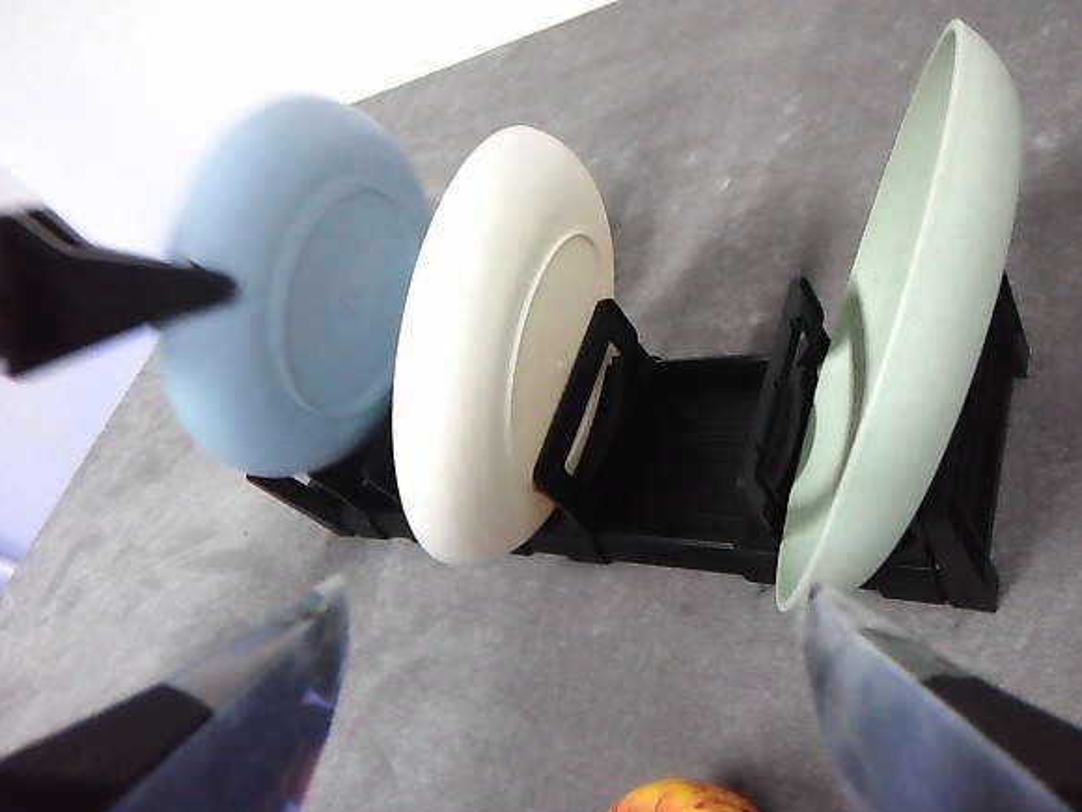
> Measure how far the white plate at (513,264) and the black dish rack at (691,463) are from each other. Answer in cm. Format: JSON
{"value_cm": 15.8}
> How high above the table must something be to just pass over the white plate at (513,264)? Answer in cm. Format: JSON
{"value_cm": 18.8}
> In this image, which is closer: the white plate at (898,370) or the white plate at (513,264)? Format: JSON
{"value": "white plate at (898,370)"}
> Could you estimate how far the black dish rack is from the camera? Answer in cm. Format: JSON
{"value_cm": 42.6}
